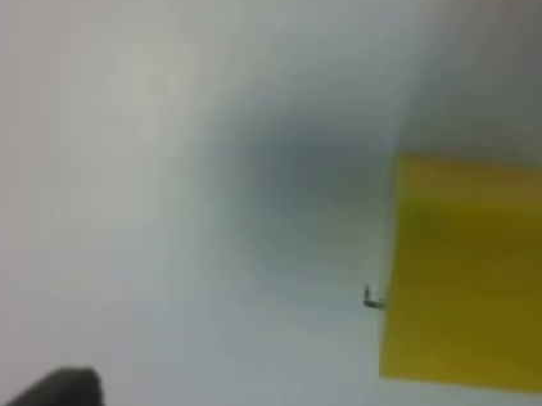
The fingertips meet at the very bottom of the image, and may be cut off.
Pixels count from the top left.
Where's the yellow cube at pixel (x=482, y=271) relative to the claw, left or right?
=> right
